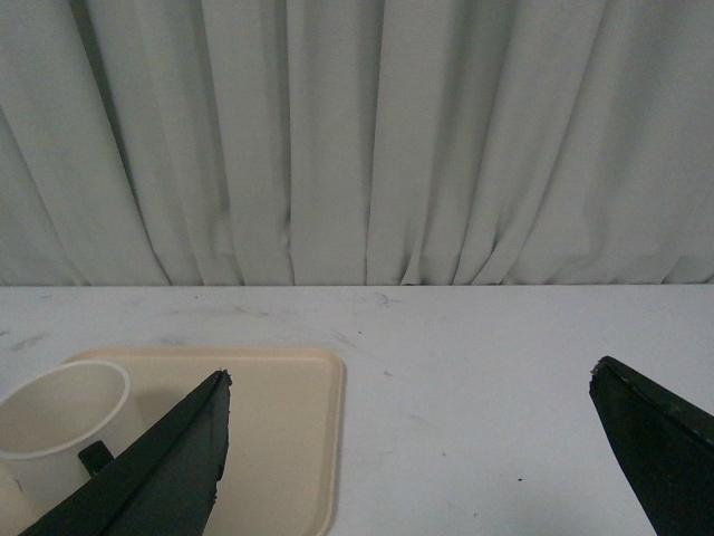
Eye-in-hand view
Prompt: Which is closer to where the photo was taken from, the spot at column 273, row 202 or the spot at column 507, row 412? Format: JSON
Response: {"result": "spot at column 507, row 412"}

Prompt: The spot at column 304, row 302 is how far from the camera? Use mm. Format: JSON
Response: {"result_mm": 597}

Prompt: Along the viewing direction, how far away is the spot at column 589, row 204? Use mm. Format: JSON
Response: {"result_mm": 543}

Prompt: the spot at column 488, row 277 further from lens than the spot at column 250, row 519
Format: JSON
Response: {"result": true}

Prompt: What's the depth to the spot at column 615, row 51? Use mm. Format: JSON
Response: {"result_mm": 440}

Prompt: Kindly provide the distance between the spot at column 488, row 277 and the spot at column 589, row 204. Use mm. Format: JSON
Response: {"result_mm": 156}

